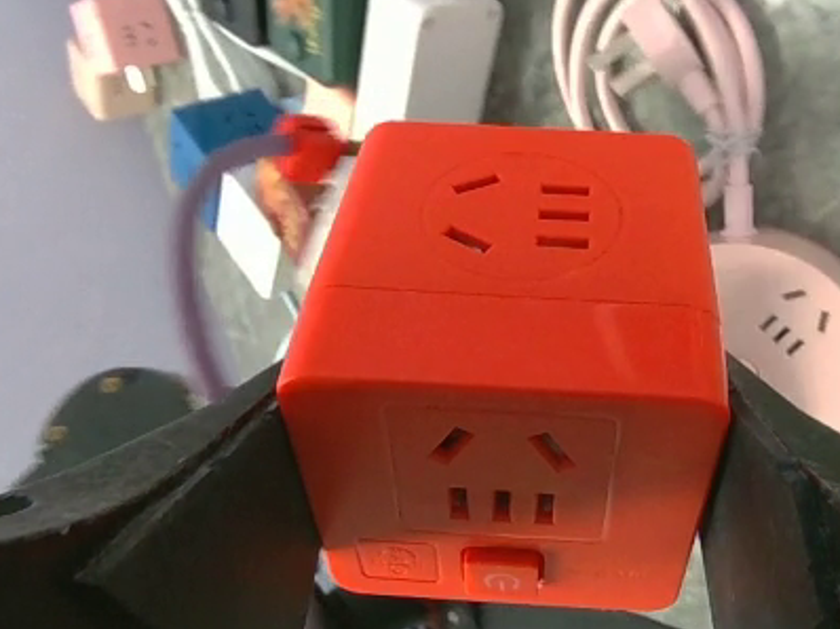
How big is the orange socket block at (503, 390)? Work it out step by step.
Real span ≈ 7.5 cm
Edge pixels: (491, 599), (519, 129)
Span in pixels = sqrt((519 - 491)^2 + (599 - 129)^2) = 471 px
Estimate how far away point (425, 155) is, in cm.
13.4
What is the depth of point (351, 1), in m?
0.352
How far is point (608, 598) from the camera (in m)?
0.132
